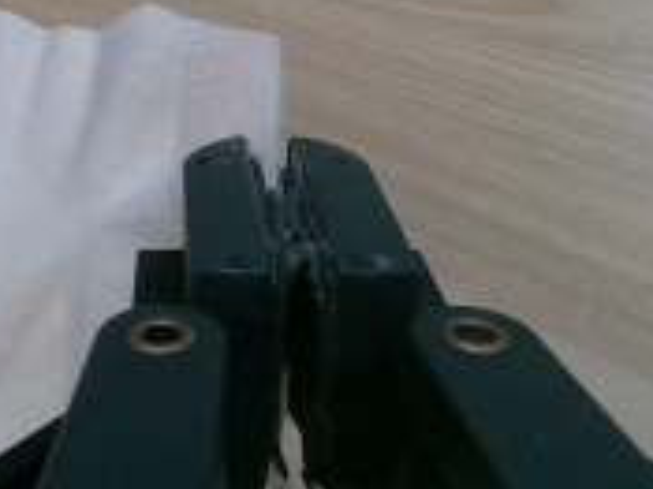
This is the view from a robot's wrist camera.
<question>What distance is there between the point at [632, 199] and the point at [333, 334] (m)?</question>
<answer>0.137</answer>
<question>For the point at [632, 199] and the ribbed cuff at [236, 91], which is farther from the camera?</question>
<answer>point at [632, 199]</answer>
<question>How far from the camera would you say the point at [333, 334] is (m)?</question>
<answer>0.079</answer>
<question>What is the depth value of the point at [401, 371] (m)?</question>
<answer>0.076</answer>
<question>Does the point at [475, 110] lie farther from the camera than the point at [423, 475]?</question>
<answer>yep</answer>
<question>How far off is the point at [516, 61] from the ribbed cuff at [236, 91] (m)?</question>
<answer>0.117</answer>
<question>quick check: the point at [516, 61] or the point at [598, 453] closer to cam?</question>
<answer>point at [598, 453]</answer>
